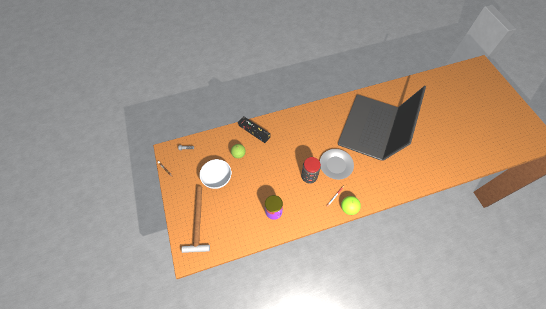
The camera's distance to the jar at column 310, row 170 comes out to 1.33 m.
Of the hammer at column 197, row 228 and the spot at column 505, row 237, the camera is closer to the hammer at column 197, row 228.
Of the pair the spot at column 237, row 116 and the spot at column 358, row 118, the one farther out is the spot at column 237, row 116.
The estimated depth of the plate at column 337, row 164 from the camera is 1.48 m.
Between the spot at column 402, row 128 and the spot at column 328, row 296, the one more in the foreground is the spot at column 402, row 128.
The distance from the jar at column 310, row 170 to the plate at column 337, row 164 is 0.21 m.
